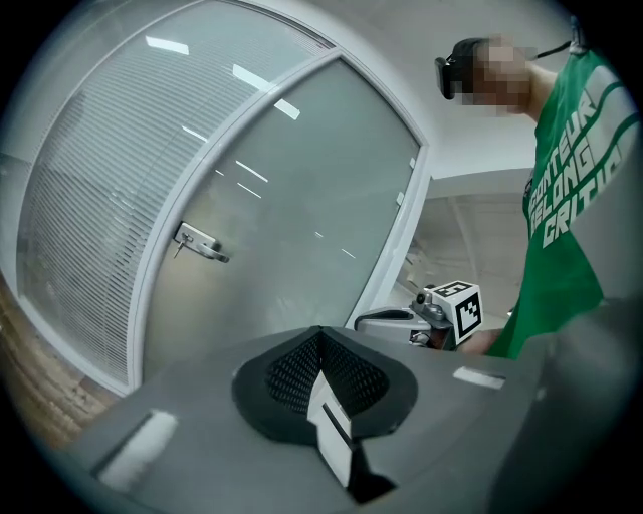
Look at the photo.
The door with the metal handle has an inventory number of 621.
Operator: What's the range from the camera to pixel (x=253, y=199)? Tell me briefly.
Robot: Approximately 0.513 m.
Operator: How far from the camera would you say the metal handle at pixel (x=201, y=247) is? Tell me briefly.
Robot: Looks like 0.443 m.
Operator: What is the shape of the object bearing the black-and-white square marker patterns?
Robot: A cube
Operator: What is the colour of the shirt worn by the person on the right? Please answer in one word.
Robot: Green
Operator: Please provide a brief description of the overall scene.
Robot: The photo shows an indoor space viewed through a wide-angle lens, with a framed door and a panel with horizontal blinds on the left. A person wearing a dark head-mounted device stands on the right, near a handheld device bearing a black-and-white marker. A dark gripper with textured inner surfaces appears in the foreground.
Operator: How far is pixel (x=238, y=164) from me, looking through this camera? Answer in a sentence.
Robot: It's 0.467 m away.
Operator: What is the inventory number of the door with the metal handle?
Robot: 621
